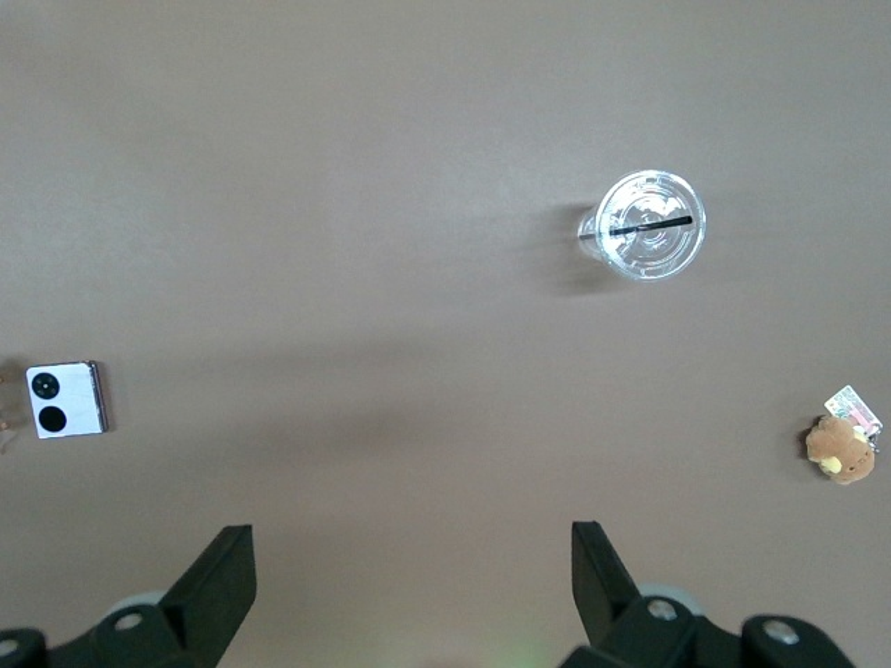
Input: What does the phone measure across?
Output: Roughly 7.9 cm
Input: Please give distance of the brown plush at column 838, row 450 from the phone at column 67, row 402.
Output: Roughly 89.4 cm
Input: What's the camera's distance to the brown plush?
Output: Roughly 62.0 cm
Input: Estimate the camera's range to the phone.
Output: Roughly 61.3 cm
